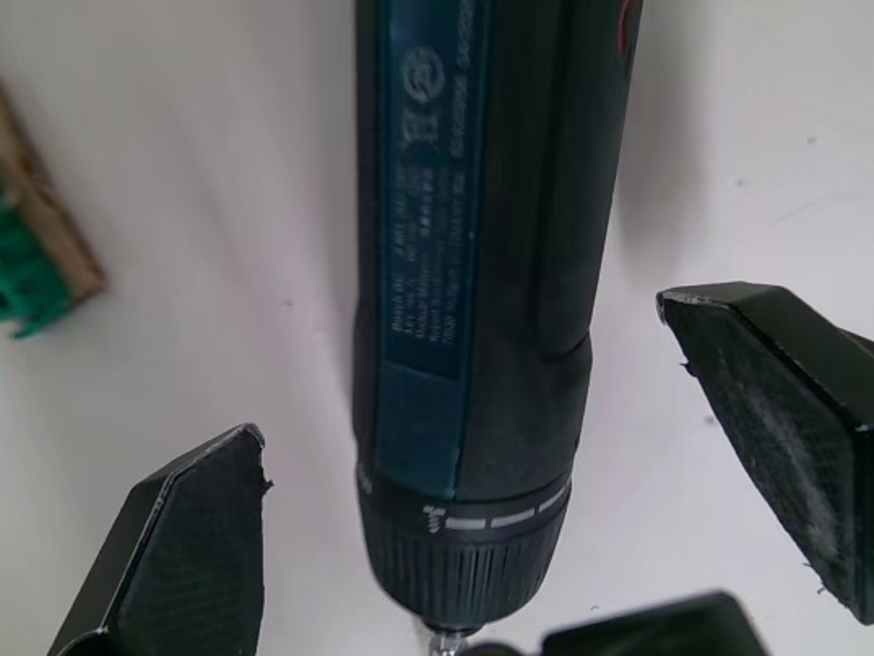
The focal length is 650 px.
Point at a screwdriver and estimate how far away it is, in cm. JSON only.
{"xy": [496, 69], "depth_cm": 7.5}
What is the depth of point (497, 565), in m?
0.11
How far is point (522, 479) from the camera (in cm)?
10.2
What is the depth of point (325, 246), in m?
0.13
